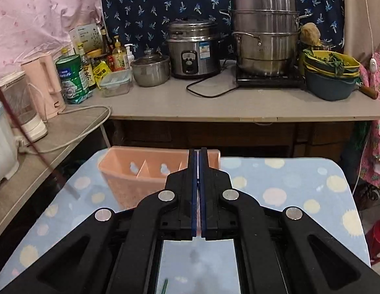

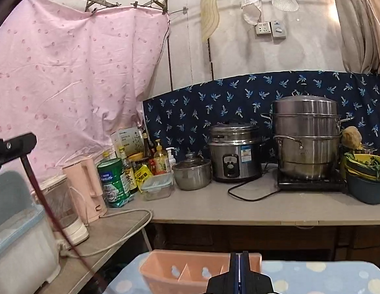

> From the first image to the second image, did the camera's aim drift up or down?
up
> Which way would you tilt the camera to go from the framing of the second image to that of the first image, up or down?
down
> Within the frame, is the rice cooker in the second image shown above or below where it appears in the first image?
below
